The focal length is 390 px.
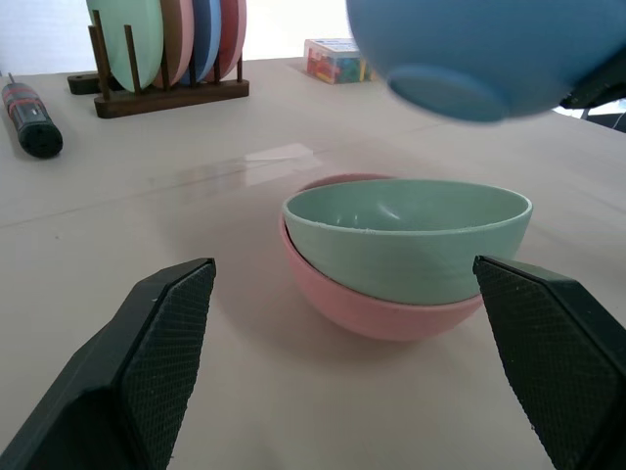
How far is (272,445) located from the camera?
0.180 m

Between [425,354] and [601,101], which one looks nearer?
[601,101]

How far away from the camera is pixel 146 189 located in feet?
1.181

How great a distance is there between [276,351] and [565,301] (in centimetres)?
17.7

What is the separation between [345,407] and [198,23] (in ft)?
1.660

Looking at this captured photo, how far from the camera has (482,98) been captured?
0.191 metres

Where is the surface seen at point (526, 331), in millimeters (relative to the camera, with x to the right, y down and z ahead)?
(44, 19, 78)

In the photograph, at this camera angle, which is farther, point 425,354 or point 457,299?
point 425,354

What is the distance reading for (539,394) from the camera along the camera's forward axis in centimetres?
7.4

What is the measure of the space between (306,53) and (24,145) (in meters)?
0.534

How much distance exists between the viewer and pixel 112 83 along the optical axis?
51.8 cm

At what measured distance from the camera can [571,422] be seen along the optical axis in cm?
6.5

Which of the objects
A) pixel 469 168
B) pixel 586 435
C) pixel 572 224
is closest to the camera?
pixel 586 435

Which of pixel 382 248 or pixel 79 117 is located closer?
pixel 382 248

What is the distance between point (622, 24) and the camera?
0.155m

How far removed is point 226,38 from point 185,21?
2.53 inches

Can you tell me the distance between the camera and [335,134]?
0.509m

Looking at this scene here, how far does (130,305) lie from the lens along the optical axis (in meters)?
0.071

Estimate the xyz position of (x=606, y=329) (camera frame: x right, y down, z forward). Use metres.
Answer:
(0.049, 0.015, 0.063)

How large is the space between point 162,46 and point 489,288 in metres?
0.531

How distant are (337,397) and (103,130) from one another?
0.427 meters

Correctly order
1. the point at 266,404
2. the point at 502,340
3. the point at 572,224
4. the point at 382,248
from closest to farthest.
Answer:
the point at 502,340
the point at 382,248
the point at 266,404
the point at 572,224

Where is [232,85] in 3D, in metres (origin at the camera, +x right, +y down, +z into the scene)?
(-0.120, -0.228, 0.580)
